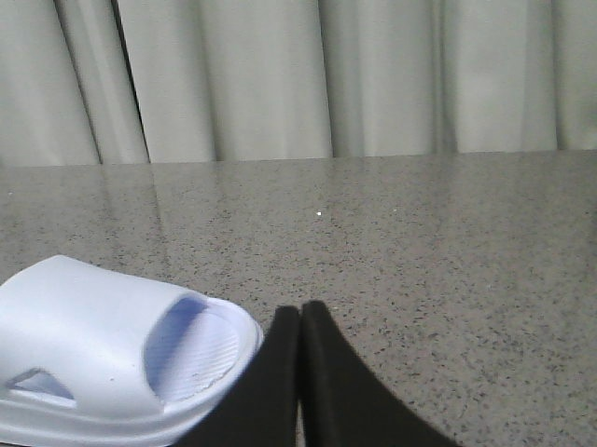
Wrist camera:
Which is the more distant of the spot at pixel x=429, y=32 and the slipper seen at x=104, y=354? the spot at pixel x=429, y=32
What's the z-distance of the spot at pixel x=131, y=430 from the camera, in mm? Its depth is about 192 mm.
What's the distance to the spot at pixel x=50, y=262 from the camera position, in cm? I'd estimate 25.2 cm.
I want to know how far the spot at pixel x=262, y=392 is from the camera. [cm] The spot at pixel x=262, y=392 sits about 7.5 cm away.
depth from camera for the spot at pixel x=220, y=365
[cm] Maybe 21.8 cm.
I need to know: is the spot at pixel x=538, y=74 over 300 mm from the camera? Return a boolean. true
